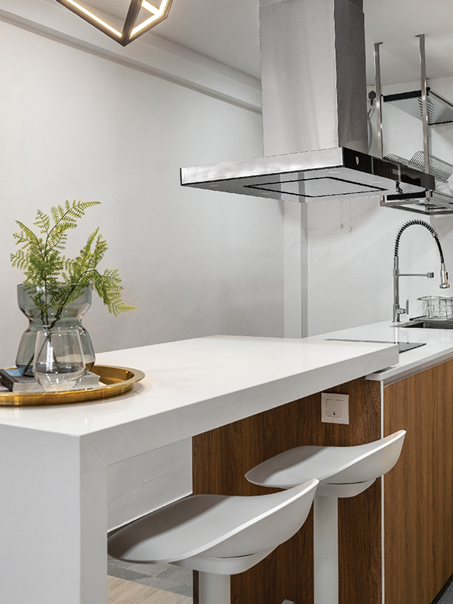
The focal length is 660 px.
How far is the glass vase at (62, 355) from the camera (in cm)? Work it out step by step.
Opposite edges: (58, 327), (58, 391)
True span ≈ 13.4 cm
Span in pixels = 391 - 327 = 64 px
Distance = focal length × true span / span in pixels = 660 × 13.4 / 64 = 138.2 cm
